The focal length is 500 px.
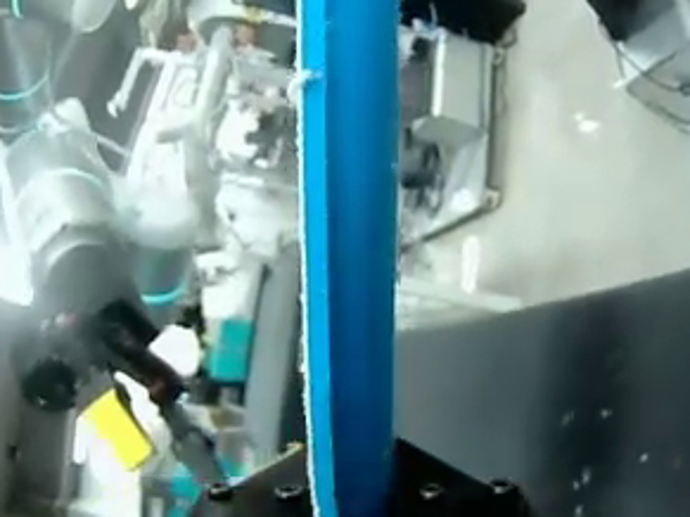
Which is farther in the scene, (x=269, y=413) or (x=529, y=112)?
(x=529, y=112)

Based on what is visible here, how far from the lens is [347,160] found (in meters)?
0.065

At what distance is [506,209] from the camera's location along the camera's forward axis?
1770 millimetres

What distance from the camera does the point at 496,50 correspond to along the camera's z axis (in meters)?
2.011

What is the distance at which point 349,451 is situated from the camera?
75mm

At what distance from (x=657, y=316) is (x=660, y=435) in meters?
0.059

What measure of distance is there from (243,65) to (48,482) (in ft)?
17.365

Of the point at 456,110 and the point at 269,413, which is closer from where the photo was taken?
the point at 269,413

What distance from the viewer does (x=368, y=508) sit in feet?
0.255

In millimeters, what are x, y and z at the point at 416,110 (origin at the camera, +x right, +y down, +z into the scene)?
(282, -591, 1930)

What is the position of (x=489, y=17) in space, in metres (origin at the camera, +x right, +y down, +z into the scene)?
(0.621, -1.047, 1.937)

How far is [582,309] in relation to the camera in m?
0.274

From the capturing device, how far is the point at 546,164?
5.129 feet

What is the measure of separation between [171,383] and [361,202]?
31.6cm

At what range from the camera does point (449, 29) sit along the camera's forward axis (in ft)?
6.578

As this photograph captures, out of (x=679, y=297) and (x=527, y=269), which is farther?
(x=527, y=269)

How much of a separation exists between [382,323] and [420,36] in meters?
2.284

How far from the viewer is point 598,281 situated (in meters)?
1.209

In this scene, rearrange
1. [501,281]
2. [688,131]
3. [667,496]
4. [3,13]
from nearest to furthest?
[667,496]
[3,13]
[688,131]
[501,281]

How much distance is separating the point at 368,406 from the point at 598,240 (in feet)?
4.438

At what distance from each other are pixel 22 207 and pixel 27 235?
1.71 inches

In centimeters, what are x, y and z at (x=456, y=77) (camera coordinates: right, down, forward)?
(44.9, -73.7, 191.0)

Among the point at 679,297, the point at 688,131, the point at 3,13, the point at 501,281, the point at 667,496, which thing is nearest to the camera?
the point at 667,496
